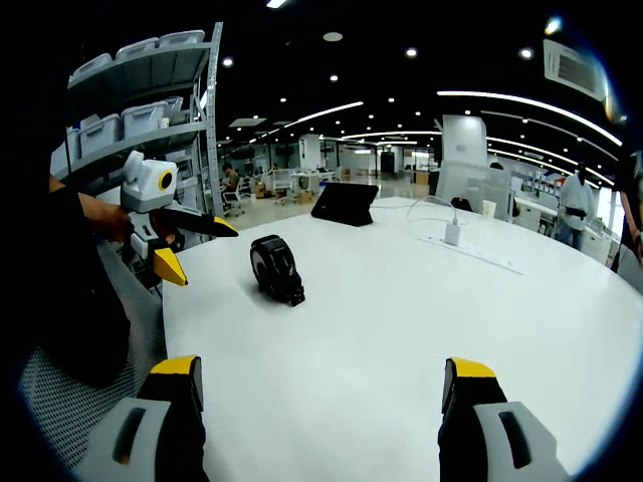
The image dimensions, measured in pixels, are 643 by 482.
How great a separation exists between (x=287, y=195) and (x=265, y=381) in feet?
15.585

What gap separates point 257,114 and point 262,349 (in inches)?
214.39

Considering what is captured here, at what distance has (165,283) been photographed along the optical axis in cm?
36.1

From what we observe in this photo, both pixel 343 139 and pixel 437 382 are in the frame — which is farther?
pixel 343 139

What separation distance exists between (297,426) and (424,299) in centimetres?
24.3

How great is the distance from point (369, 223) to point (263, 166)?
17.180 feet

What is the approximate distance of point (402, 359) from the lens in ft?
0.645

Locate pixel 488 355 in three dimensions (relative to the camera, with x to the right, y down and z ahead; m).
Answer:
(0.194, 0.118, 0.172)

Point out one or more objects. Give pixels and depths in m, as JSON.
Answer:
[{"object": "tape measure", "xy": [277, 265], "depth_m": 0.287}]

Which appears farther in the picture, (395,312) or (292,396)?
(395,312)

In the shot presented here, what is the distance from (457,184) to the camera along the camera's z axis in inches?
39.46

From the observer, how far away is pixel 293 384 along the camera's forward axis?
179 millimetres

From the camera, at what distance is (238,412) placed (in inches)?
5.68

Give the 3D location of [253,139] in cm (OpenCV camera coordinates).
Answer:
(-186.5, -311.2, 487.8)

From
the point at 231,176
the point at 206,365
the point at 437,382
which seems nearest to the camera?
the point at 437,382

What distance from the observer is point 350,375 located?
187 mm

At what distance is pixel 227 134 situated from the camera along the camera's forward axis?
15.346 ft

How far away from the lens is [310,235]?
22.26 inches
